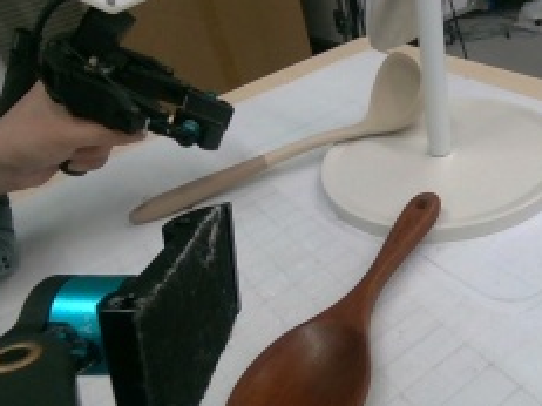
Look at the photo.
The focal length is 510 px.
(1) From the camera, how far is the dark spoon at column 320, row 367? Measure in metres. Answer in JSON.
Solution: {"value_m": 0.274}
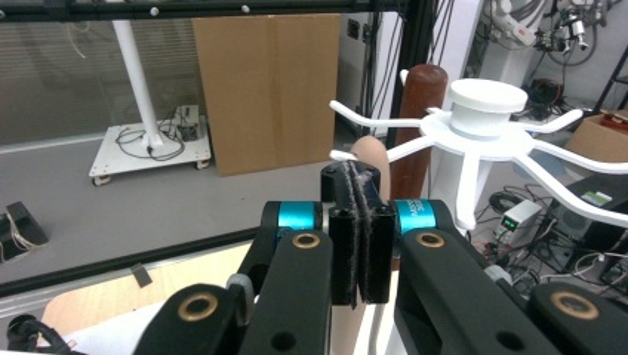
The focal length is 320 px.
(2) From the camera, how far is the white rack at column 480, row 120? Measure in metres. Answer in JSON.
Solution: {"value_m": 0.110}
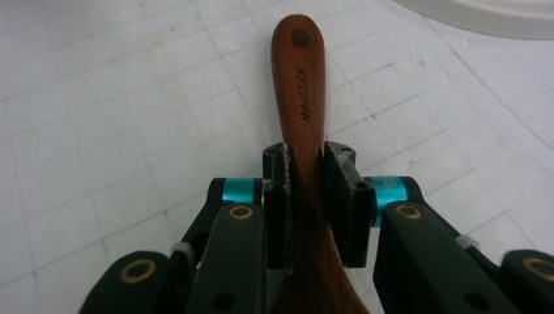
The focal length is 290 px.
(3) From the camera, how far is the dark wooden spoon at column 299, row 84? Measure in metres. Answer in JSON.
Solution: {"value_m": 0.101}
